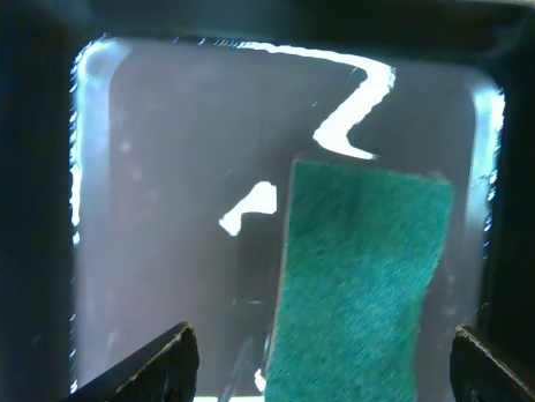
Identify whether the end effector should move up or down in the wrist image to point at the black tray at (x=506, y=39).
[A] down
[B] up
[B]
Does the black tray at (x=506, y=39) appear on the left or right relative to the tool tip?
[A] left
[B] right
[B]
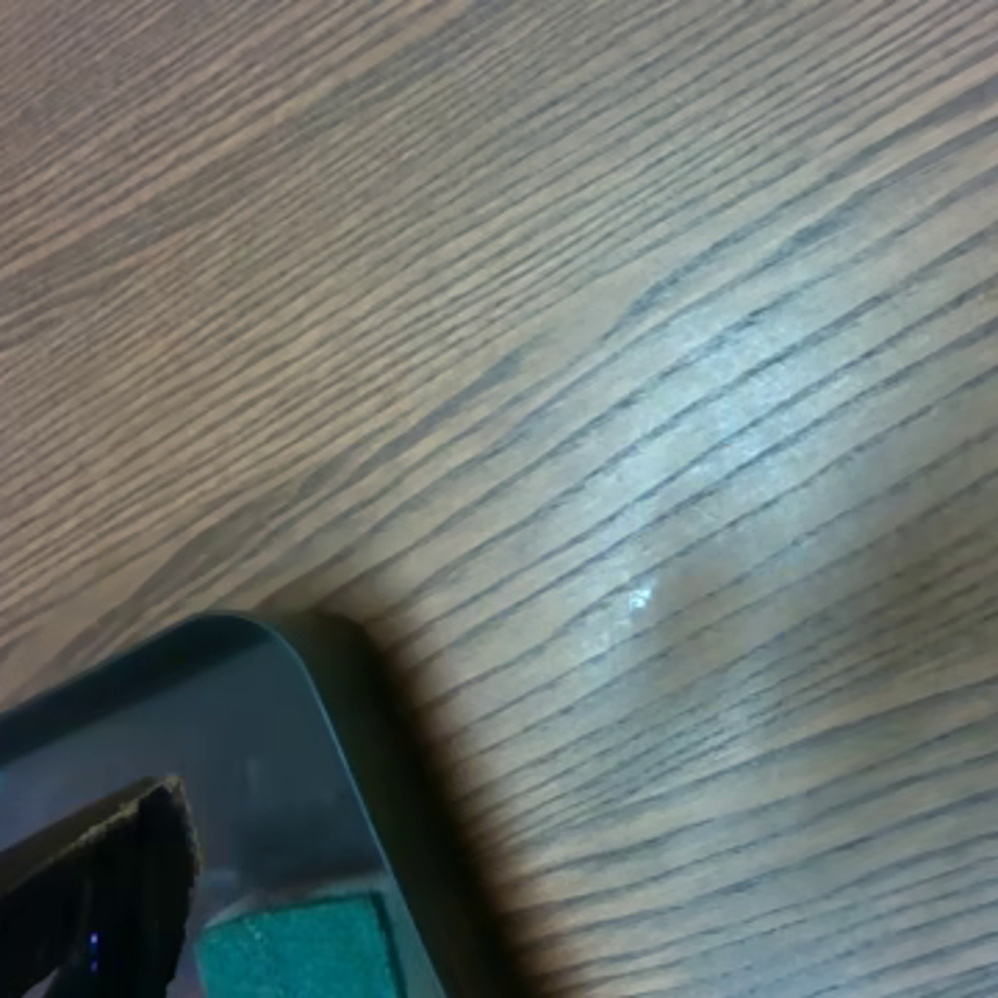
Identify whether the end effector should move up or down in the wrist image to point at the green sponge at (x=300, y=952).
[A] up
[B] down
[B]
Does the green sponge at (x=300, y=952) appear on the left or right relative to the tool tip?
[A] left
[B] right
[A]
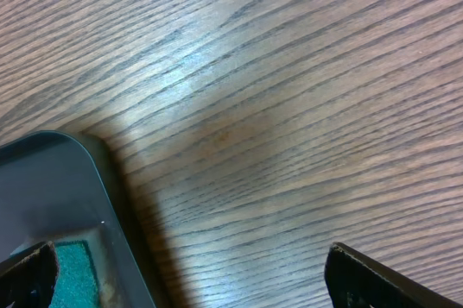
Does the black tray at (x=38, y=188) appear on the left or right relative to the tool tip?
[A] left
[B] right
[A]
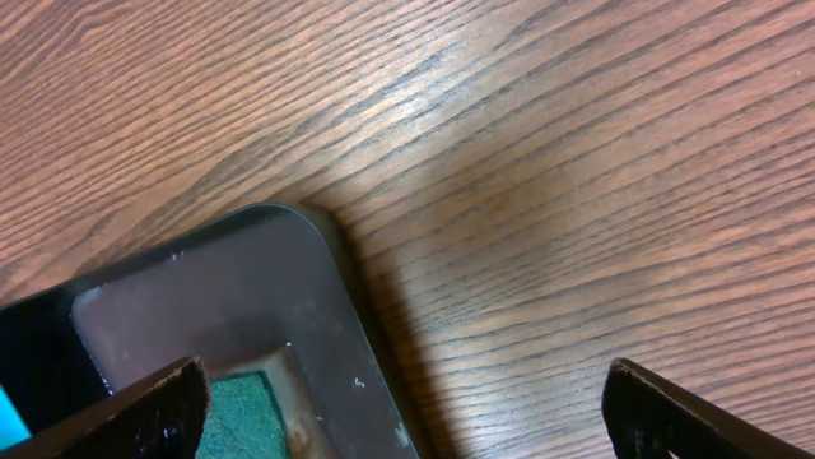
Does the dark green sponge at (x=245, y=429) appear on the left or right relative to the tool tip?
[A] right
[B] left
[B]
